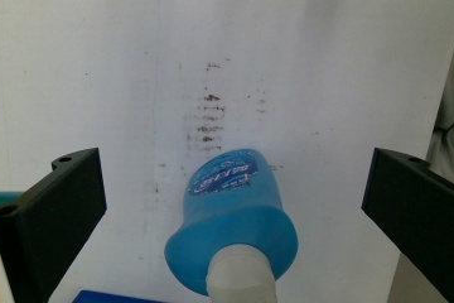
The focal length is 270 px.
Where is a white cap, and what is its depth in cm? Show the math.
Location: (240, 280)
Edge pixels: (208, 273), (271, 273)
Size in pixels = 271 - 208 = 63 px
True size ≈ 2.9 cm
Distance = focal length × true size / size in pixels = 270 × 2.9 / 63 = 12.4 cm
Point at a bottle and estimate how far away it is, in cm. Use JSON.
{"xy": [232, 246], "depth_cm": 14.0}
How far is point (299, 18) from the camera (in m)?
0.28
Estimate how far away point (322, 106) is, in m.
0.29
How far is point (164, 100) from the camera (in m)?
0.30
